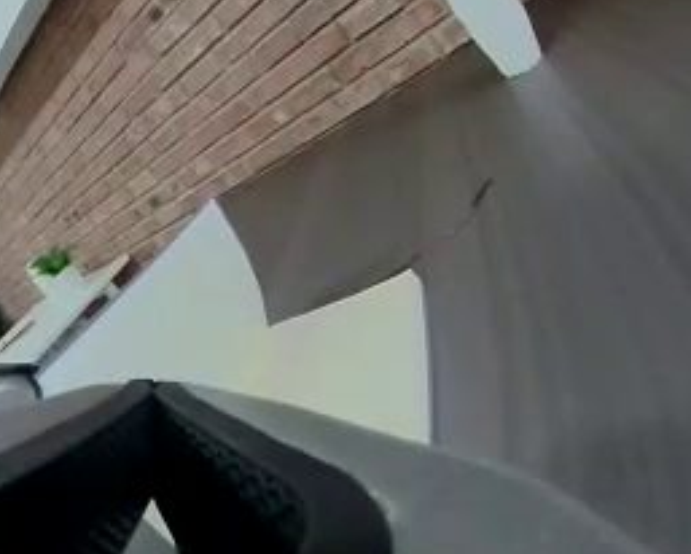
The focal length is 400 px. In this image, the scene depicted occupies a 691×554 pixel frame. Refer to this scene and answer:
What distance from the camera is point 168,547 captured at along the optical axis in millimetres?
234

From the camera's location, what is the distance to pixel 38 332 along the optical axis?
3.430ft

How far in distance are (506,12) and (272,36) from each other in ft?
1.50

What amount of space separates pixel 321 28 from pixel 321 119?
18.4 cm

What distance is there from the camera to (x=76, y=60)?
76.3cm

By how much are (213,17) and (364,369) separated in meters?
0.75

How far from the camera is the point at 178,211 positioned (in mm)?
1032

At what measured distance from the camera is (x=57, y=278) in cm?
108.4

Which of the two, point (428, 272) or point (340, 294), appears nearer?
point (428, 272)

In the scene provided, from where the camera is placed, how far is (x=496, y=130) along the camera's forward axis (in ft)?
1.42

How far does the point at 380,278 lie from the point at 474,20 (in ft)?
1.10

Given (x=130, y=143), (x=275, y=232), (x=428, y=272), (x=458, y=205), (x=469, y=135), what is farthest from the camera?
(x=130, y=143)

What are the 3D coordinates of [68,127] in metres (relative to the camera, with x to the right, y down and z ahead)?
(-0.747, -0.413, 0.899)

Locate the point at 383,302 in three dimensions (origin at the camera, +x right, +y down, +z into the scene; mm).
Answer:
(29, 19, 337)

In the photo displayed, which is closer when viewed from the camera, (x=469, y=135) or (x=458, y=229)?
(x=458, y=229)

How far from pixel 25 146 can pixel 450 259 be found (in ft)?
4.23

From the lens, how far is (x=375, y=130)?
2.182 feet

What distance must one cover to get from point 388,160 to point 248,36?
42.9 centimetres

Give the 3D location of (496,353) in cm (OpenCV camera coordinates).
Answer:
(8.5, 4.3, 25.0)

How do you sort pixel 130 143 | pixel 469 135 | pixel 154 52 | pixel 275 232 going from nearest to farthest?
pixel 469 135 < pixel 275 232 < pixel 154 52 < pixel 130 143

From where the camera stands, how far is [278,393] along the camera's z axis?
0.32m

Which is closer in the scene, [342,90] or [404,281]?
[404,281]

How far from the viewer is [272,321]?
0.41 meters
